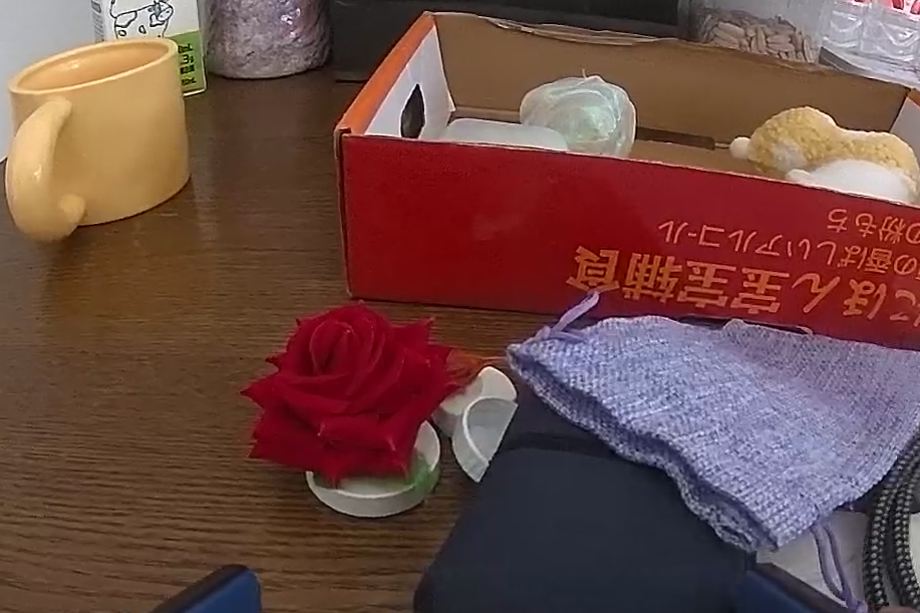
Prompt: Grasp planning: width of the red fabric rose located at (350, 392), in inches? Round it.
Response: 2 in.

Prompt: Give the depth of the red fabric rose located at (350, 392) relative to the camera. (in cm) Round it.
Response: 20 cm.

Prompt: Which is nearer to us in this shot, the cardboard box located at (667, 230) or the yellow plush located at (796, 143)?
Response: The cardboard box.

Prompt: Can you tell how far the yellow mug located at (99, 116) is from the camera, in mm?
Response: 307 mm.

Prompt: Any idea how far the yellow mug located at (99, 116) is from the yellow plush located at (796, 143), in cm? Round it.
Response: 36 cm.

